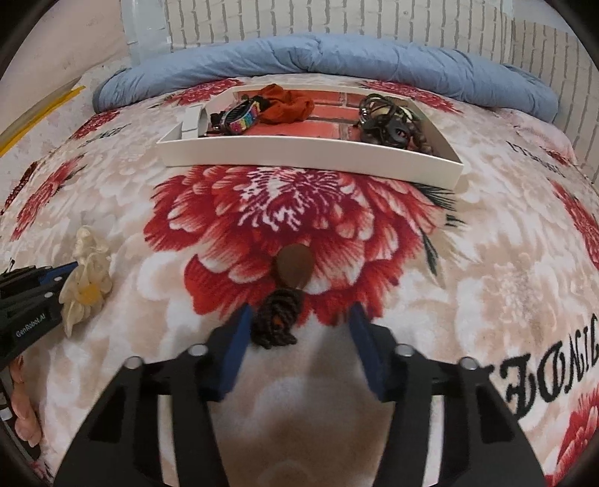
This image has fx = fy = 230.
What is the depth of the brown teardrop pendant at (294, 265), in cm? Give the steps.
Real span: about 2.6 cm
Edges: (273, 261), (313, 269)
Span in pixels = sqrt((313 - 273)^2 + (269 - 261)^2) = 41 px
Depth = focal length * real span / span in pixels = 230 * 2.6 / 41 = 14.6 cm
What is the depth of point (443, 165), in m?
0.180
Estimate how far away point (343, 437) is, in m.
0.081
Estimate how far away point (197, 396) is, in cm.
5.3
